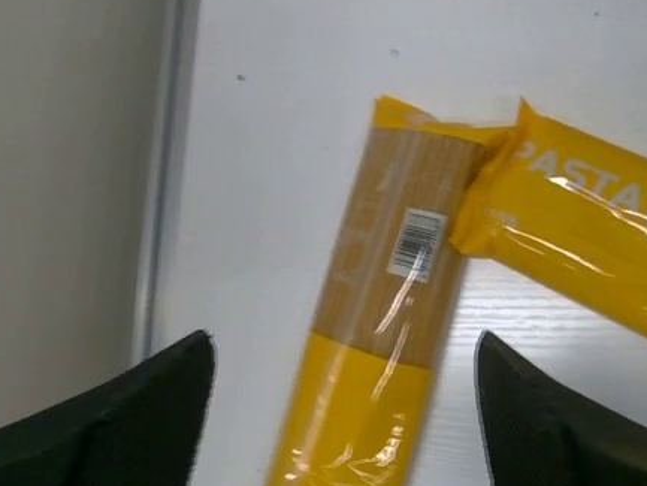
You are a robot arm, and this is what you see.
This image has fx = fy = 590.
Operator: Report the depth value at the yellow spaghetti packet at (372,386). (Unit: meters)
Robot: roughly 0.320 m
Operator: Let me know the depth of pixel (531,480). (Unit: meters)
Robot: roughly 0.091 m
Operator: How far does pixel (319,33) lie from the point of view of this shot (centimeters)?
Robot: roughly 41.2 cm
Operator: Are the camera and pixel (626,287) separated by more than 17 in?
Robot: no
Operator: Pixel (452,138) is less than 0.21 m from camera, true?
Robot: no
